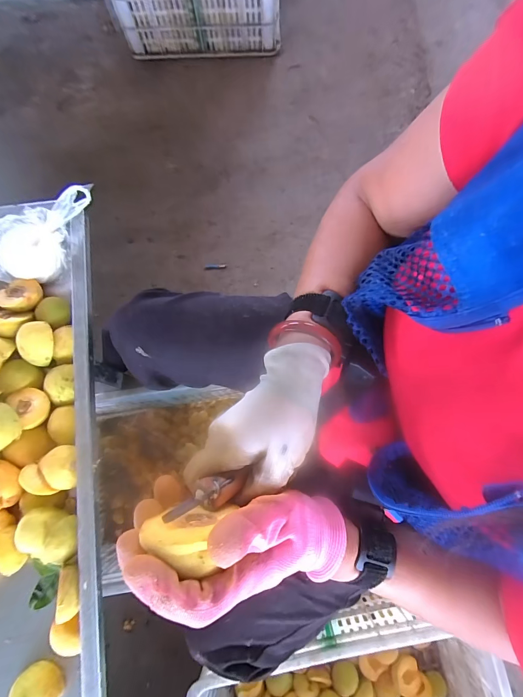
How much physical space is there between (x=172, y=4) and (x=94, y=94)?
1.336 ft

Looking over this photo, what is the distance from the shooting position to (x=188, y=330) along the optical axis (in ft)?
1.415

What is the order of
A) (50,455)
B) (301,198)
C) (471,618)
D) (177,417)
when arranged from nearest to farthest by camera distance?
(471,618) < (50,455) < (177,417) < (301,198)

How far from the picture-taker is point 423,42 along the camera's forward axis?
47.34 inches

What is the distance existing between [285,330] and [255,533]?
6.22 inches

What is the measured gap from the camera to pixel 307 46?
126.2 cm

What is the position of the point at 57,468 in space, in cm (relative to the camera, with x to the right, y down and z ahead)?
(-27.3, 16.4, 42.8)

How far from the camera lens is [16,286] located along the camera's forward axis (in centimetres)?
53.5

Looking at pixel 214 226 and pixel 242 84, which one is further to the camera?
pixel 242 84

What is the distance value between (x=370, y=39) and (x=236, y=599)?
1.718m

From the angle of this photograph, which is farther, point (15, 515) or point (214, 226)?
point (214, 226)

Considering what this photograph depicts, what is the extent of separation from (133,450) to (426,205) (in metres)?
0.853

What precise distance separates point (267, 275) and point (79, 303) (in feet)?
1.954

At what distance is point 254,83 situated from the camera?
4.280ft

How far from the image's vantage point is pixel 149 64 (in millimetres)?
1333

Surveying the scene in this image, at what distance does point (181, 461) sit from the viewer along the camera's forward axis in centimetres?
78.9

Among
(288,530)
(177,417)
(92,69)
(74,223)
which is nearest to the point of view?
(288,530)

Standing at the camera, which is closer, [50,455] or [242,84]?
[50,455]

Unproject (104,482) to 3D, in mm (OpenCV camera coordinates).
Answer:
(-414, 363, 839)

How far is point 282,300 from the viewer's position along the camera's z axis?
0.507m

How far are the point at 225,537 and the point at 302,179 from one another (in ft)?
3.433

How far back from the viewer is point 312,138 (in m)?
1.081

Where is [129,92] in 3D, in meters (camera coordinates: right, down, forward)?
(-0.486, -0.938, 1.311)
